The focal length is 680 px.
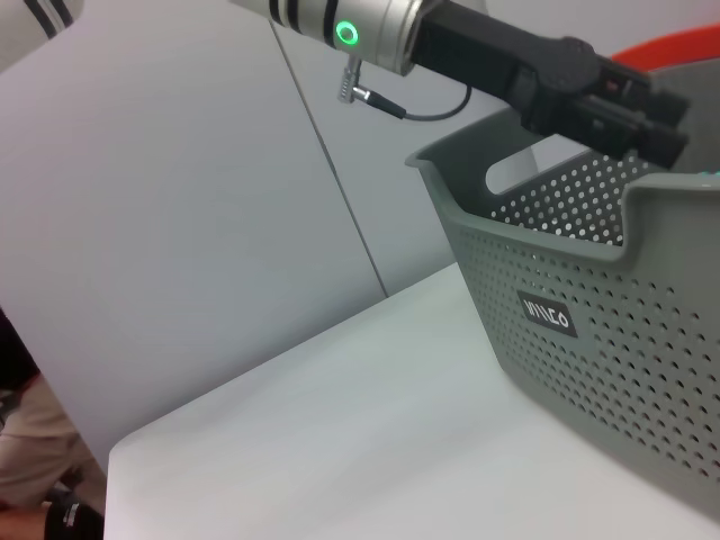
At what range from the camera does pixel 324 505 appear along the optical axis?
50.7 centimetres

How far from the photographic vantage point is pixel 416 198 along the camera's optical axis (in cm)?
87.5

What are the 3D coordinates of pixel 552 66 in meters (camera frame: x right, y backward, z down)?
(0.104, -0.383, -0.114)

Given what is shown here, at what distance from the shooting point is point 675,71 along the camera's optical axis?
1.814 ft

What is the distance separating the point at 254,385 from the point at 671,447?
0.501 metres

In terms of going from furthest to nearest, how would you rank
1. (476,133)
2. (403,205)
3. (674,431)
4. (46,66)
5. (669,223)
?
(403,205)
(46,66)
(476,133)
(674,431)
(669,223)

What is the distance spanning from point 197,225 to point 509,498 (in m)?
0.494

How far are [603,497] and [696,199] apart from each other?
0.738 feet

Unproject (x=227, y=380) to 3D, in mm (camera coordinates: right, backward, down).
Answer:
(-168, -827, 133)

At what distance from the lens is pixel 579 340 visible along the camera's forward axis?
1.262 ft

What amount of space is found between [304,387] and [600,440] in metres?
0.348

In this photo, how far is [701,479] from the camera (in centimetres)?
34.4

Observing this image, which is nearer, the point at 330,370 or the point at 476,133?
the point at 476,133

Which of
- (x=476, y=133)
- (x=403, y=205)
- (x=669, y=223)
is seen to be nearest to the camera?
(x=669, y=223)

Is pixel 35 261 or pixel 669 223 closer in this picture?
pixel 669 223

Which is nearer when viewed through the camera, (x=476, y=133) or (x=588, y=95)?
(x=588, y=95)

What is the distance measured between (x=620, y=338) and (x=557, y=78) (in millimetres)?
146

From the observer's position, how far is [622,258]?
30.7 cm

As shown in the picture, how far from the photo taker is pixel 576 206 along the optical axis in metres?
0.602

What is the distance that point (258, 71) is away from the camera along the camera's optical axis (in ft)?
2.553

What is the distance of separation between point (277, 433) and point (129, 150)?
13.81 inches

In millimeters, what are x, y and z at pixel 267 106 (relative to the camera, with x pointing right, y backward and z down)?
(-115, -789, -191)

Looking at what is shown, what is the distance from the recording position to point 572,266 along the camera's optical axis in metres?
0.349
